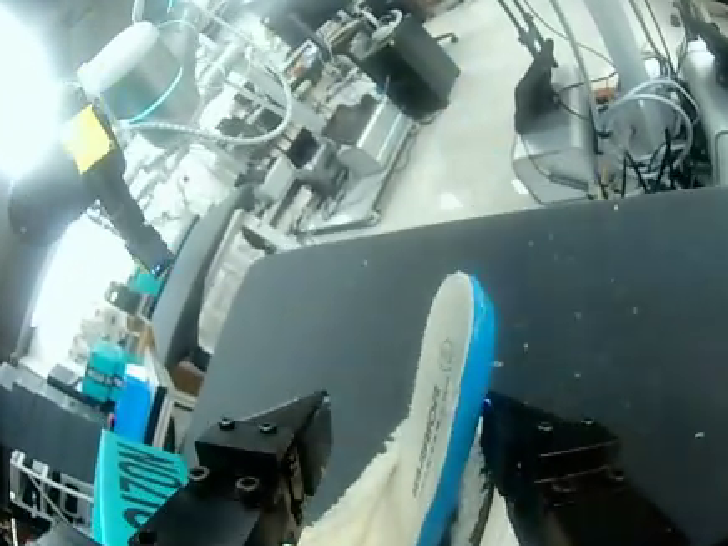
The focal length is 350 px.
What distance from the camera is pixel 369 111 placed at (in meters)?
1.869

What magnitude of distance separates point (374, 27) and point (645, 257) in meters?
2.271

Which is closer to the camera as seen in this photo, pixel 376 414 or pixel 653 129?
pixel 376 414

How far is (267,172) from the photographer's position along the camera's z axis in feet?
10.233

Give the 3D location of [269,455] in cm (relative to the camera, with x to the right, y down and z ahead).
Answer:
(-2.3, 4.1, 7.1)

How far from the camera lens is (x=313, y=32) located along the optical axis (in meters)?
1.722

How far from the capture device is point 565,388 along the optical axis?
6.01 inches

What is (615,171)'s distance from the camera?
75.5cm

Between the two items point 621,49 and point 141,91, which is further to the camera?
point 621,49

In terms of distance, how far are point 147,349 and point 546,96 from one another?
2064 mm

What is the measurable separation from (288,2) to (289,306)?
6.506 feet

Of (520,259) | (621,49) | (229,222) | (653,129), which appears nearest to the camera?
(520,259)

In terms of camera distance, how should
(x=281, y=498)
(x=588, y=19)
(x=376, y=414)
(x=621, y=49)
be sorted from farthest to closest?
(x=588, y=19) → (x=621, y=49) → (x=376, y=414) → (x=281, y=498)

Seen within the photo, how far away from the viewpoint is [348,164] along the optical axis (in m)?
1.946

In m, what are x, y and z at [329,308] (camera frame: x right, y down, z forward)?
(-0.035, 0.035, 0.355)

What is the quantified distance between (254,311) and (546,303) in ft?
1.388

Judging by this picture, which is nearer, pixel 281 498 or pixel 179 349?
pixel 281 498

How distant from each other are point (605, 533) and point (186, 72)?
1.660 ft

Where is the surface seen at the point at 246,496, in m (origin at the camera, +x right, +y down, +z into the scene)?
(-0.028, 0.049, 0.064)

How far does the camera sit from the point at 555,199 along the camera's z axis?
3.012ft

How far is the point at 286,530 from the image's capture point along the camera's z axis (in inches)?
2.80

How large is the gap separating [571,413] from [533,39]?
4.143 ft

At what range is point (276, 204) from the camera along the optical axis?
10.108 ft
